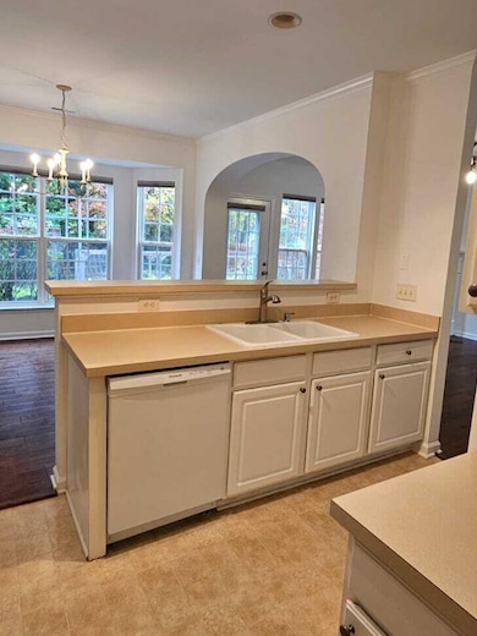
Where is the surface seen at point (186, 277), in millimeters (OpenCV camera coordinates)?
(-690, -566, 5756)

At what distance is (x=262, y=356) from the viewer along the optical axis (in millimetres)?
2210

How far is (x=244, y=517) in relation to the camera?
2.37 meters

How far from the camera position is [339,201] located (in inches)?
131

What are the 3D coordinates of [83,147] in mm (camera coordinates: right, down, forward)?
(-1755, -1952, 4829)

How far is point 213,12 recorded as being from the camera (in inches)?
88.8

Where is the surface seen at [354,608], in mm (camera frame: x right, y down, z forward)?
(254, 631, 977)

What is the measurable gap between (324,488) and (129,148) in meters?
4.28

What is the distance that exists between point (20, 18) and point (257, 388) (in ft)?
8.30

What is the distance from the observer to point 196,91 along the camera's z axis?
3.55m

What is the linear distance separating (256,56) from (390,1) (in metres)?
1.02

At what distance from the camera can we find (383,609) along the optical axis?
906 millimetres

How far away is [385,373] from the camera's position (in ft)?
8.98

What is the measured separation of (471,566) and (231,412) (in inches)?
57.2

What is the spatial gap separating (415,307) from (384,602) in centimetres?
244

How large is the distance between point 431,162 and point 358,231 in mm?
661

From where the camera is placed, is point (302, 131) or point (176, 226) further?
point (176, 226)

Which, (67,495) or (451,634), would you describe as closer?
(451,634)

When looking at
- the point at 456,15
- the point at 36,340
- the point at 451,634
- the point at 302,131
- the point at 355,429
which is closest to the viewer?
the point at 451,634

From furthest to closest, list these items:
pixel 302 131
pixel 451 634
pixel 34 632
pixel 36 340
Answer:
pixel 36 340, pixel 302 131, pixel 34 632, pixel 451 634

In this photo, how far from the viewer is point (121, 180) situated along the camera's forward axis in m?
5.76

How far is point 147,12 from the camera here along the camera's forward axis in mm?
2292
